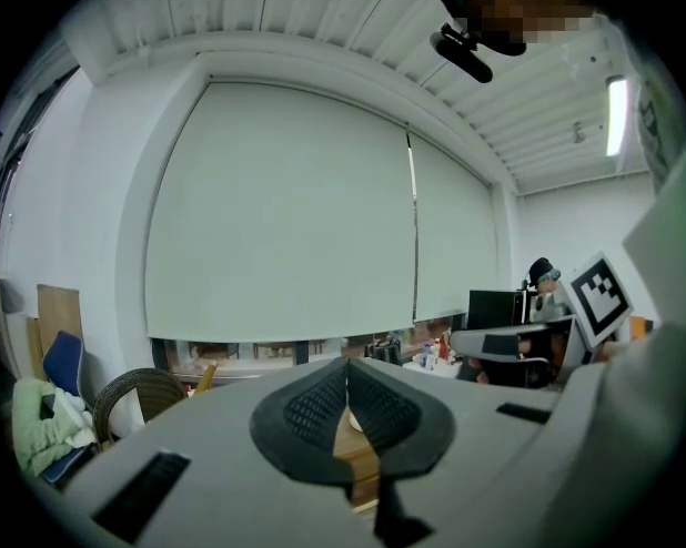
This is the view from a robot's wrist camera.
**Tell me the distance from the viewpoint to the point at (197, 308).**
0.698m

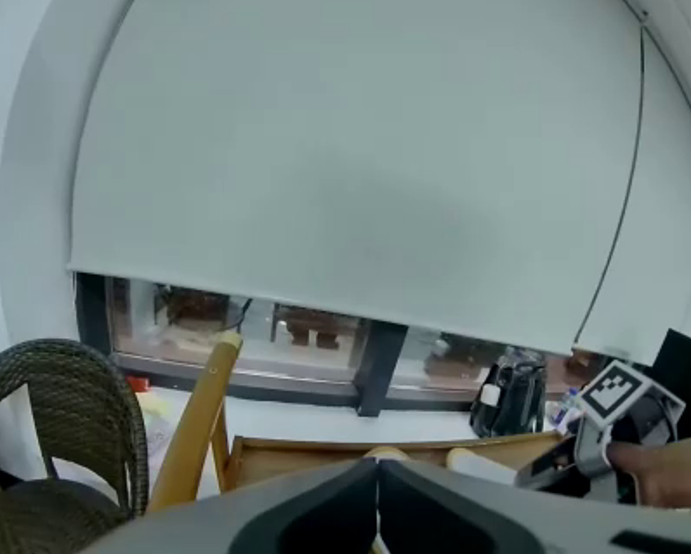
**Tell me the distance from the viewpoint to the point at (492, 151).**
0.642m

